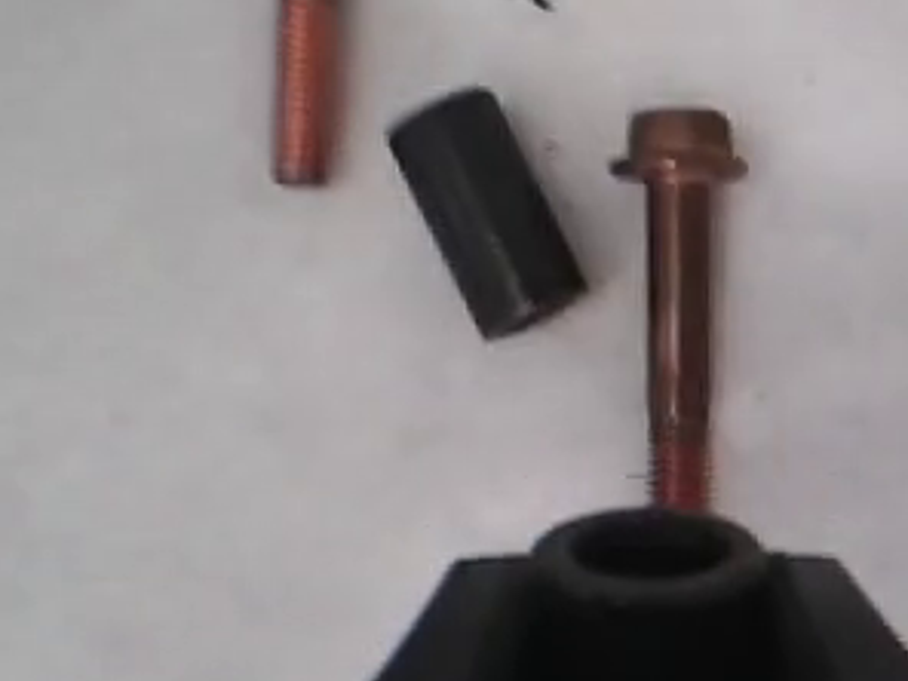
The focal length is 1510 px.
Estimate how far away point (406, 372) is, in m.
0.220
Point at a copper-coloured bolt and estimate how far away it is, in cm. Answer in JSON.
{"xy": [679, 296], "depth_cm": 21.0}
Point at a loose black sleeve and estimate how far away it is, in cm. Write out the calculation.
Pixel: (489, 210)
Endpoints: (432, 102), (541, 321)
Size in the image = √((541 - 432)² + (321 - 102)²) = 245 px
Real size ≈ 3.4 cm
Depth = focal length · real size / size in the image = 1510 · 3.4 / 245 = 21.0 cm
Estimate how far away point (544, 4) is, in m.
0.225
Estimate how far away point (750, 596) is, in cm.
10.5
